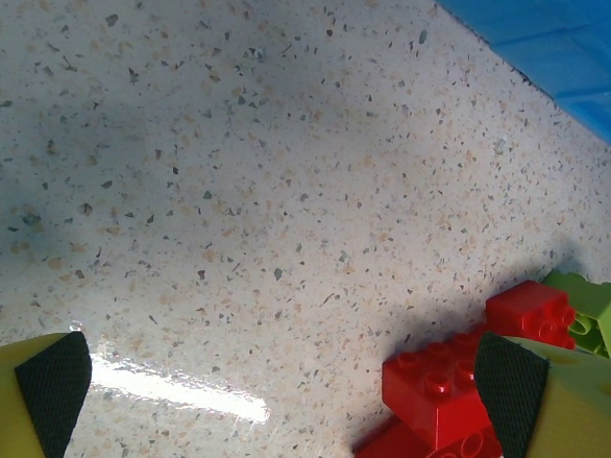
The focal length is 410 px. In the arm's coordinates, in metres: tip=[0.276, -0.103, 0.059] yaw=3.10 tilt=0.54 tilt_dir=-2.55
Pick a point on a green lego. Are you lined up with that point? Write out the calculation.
Green lego: pixel (588, 298)
Going straight down, the gripper lands at: (219, 286)
Error right in the image ≈ 0.171 m
Error up in the image ≈ -0.024 m
Image right, in the arm's axes = (cos(yaw), sin(yaw)) = (cos(3.10), sin(3.10)) = (-0.999, 0.042)
Image up, in the arm's axes = (-sin(yaw), cos(yaw)) = (-0.042, -0.999)
Move = error right * image right + error up * image up = 0.171 * (-0.999, 0.042) + (-0.024) * (-0.042, -0.999) = (-0.170, 0.031) m
Goal = tip + move = (0.276, -0.103) + (-0.170, 0.031) = (0.106, -0.072) m
Distance to move = sqrt((-0.170)^2 + 0.031^2) = 0.173 m
Lined up (within 0.02 m)? 0.173 >= 0.02, so no
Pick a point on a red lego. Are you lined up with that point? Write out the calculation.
Red lego: pixel (533, 311)
Going straight down, the gripper lands at: (219, 286)
Error right in the image ≈ 0.139 m
Error up in the image ≈ -0.026 m
Image right, in the arm's axes = (cos(yaw), sin(yaw)) = (cos(3.10), sin(3.10)) = (-0.999, 0.042)
Image up, in the arm's axes = (-sin(yaw), cos(yaw)) = (-0.042, -0.999)
Move = error right * image right + error up * image up = 0.139 * (-0.999, 0.042) + (-0.026) * (-0.042, -0.999) = (-0.138, 0.032) m
Goal = tip + move = (0.276, -0.103) + (-0.138, 0.032) = (0.138, -0.071) m
Distance to move = sqrt((-0.138)^2 + 0.032^2) = 0.142 m
Lined up (within 0.02 m)? 0.142 >= 0.02, so no
